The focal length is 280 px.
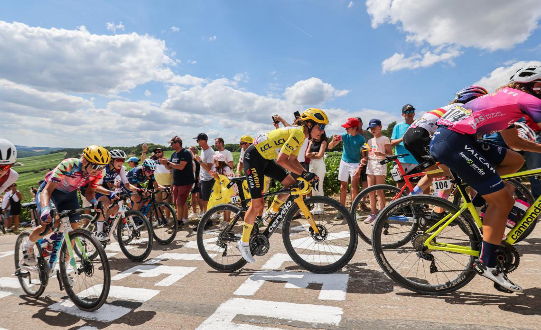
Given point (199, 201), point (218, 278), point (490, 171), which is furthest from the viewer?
point (199, 201)

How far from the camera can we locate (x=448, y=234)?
3.01 m

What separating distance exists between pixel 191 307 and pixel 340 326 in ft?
5.21

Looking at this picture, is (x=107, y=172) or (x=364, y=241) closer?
(x=364, y=241)

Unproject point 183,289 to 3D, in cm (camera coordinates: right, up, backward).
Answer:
(-110, -158, -358)

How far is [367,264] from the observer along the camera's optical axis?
3.85 metres

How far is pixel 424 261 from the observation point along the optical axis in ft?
12.0

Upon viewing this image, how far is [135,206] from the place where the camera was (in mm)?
7016

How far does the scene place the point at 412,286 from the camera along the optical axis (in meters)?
2.94

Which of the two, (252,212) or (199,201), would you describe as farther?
(199,201)

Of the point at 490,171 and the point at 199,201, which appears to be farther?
the point at 199,201

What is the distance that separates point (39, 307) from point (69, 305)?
403 millimetres

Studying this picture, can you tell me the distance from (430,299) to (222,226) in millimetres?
2804

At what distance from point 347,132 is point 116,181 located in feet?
18.8

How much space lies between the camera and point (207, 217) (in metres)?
4.20

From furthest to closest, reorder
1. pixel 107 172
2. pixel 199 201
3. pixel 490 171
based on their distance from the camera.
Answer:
pixel 199 201 → pixel 107 172 → pixel 490 171

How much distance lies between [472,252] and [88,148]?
16.3 ft

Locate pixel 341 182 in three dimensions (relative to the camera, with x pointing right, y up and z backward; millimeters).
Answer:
(1738, -422, -6863)

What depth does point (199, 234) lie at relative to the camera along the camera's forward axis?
13.8 feet

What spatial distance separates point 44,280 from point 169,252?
196 centimetres

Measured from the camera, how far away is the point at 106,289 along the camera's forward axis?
3.14 m

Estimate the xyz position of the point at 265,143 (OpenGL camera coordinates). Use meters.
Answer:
(-0.08, 0.30, -4.01)

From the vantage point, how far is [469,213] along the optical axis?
2.84 m
